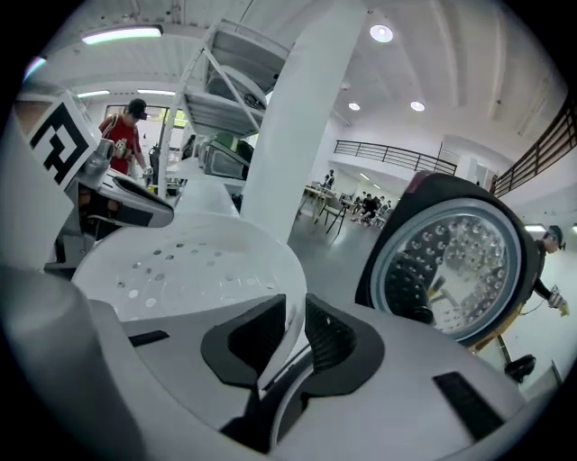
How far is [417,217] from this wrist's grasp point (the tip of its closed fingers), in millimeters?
161

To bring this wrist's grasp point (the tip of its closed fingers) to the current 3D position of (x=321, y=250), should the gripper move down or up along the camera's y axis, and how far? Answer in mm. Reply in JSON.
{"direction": "down", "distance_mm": 282}

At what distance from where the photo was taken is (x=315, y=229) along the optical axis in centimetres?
284.6

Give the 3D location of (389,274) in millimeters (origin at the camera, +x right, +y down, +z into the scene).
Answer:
(131, 63, 164)

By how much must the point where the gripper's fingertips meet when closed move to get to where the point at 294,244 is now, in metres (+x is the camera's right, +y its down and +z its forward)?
(-0.011, 0.175, 1.974)

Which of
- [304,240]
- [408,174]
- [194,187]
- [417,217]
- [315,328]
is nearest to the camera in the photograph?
[315,328]

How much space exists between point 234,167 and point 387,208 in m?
5.287

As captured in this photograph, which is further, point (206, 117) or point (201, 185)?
point (201, 185)

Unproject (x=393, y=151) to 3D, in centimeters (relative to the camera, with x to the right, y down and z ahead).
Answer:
(389.1, -311.1, 427.0)

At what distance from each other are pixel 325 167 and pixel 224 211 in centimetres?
612.5

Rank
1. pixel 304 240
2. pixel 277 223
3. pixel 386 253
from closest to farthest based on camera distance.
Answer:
pixel 386 253 → pixel 277 223 → pixel 304 240

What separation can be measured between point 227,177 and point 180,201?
3.043 ft

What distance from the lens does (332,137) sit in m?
5.691

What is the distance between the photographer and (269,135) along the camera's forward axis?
521 mm

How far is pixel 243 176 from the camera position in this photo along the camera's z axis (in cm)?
75.6

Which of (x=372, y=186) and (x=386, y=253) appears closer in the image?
(x=386, y=253)

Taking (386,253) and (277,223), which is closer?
(386,253)

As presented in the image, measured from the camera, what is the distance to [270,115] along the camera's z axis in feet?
1.714

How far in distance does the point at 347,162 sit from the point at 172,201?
6580mm

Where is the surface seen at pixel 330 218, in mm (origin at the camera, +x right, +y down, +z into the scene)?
(880, -288, 3361)

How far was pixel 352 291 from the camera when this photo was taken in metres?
1.459

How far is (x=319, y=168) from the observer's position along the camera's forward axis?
241.20 inches

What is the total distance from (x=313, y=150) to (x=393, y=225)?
614mm

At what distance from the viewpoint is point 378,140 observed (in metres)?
4.586

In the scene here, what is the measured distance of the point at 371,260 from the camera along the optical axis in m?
0.167

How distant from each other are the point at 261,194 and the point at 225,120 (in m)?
0.827

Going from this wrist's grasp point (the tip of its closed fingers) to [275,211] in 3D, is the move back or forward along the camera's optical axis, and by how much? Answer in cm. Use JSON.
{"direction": "forward", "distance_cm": 57.1}
